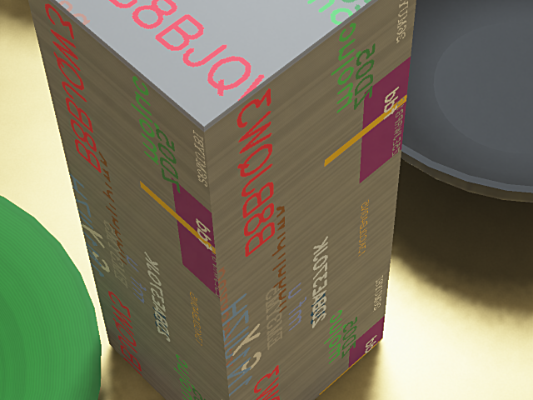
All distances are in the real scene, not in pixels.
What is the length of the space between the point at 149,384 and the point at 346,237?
0.407 ft

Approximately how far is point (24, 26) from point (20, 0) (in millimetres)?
16

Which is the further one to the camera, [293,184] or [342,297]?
[342,297]

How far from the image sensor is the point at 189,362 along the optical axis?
486mm

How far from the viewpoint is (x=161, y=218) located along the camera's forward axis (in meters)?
0.417

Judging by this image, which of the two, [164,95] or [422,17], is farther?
[422,17]

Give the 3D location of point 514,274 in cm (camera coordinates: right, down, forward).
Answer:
(10.0, 3.0, 57.1)

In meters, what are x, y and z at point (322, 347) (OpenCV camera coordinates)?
(0.020, 0.053, 0.512)

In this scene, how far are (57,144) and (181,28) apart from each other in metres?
0.251

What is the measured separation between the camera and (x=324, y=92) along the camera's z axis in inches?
15.26

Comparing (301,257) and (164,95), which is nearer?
(164,95)

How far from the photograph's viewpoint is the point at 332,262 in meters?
0.468

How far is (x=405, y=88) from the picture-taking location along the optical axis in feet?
1.393

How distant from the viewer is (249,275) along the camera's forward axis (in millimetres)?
426

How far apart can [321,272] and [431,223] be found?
0.130 metres

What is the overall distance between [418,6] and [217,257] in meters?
0.268

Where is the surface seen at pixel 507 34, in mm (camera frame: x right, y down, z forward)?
(108, -74, 636)

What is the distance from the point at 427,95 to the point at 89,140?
0.756ft

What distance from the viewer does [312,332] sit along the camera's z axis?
0.495m

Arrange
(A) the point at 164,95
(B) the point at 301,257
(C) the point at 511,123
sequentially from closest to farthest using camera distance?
1. (A) the point at 164,95
2. (B) the point at 301,257
3. (C) the point at 511,123

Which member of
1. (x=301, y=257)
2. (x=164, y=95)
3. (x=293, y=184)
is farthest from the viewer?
(x=301, y=257)

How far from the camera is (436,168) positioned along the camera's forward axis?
540mm

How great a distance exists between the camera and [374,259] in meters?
0.494
